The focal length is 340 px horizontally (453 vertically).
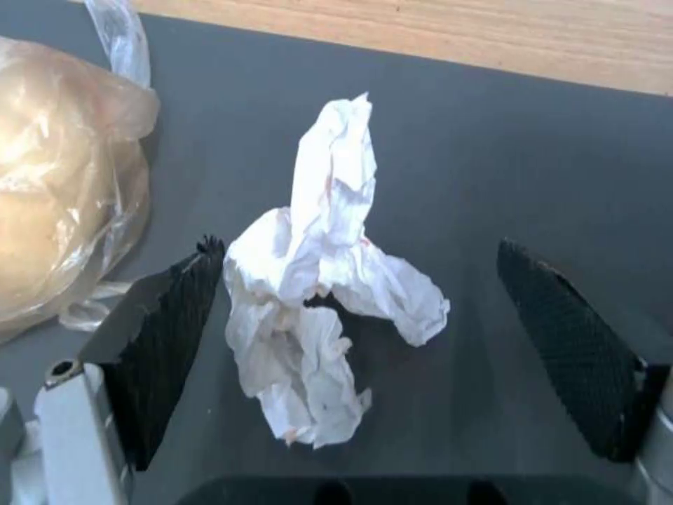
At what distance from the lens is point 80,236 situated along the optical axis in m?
0.122

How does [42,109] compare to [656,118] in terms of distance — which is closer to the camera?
[42,109]

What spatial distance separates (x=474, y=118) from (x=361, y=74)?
6.4 centimetres

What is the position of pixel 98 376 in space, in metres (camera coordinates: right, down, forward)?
(-0.048, 0.019, 0.069)

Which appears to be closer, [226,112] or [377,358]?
[377,358]

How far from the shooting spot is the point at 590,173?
0.541 feet

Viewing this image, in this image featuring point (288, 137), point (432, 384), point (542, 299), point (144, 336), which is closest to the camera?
point (144, 336)

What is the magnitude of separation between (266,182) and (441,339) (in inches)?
3.69

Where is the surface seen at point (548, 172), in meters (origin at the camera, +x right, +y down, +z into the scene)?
(0.103, -0.030, 0.166)

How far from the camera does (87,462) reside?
0.187ft

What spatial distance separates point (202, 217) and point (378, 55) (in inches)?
4.80

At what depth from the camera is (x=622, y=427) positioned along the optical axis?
2.91 inches

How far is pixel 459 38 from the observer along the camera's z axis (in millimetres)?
211

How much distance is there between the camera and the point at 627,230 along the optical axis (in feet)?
0.495

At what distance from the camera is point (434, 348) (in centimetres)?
13.2

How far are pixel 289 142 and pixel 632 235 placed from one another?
0.525ft

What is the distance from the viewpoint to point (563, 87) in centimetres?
19.0

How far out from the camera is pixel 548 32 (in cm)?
21.5

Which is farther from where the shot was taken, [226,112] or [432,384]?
[226,112]

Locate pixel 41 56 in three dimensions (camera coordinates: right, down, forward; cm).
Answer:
(-10.2, -5.1, 11.7)

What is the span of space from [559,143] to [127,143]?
205 mm

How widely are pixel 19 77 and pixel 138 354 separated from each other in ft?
0.288

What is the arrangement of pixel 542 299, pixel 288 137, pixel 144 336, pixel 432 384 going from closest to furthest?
pixel 144 336, pixel 542 299, pixel 432 384, pixel 288 137
